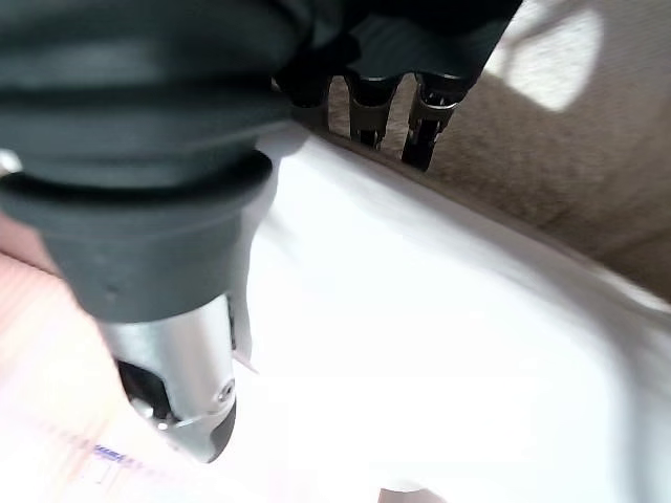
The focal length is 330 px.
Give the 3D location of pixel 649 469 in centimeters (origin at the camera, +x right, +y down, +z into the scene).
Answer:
(8.7, 5.3, 8.5)

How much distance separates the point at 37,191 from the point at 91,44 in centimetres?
2.6

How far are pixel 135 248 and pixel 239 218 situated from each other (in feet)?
0.067

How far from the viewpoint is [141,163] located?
0.054m

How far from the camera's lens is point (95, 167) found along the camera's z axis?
0.176 ft

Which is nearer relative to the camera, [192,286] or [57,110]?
[57,110]

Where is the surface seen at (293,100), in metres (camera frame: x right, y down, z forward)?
(-0.008, -0.050, 0.098)

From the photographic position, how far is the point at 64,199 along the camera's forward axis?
54 millimetres

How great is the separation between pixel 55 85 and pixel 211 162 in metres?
0.023

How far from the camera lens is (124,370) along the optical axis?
75 mm

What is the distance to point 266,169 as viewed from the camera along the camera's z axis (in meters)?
0.069

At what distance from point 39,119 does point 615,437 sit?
14.1 cm

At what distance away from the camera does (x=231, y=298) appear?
0.094m

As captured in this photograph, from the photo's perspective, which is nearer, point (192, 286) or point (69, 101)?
point (69, 101)

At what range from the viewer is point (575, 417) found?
8.9 cm

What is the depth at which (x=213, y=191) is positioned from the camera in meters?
0.060

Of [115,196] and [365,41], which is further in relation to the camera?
[365,41]

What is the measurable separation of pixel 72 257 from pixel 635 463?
141 mm

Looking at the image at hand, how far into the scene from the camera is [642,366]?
8.5 cm

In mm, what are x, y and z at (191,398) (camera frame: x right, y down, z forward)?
(-31, 32, 81)
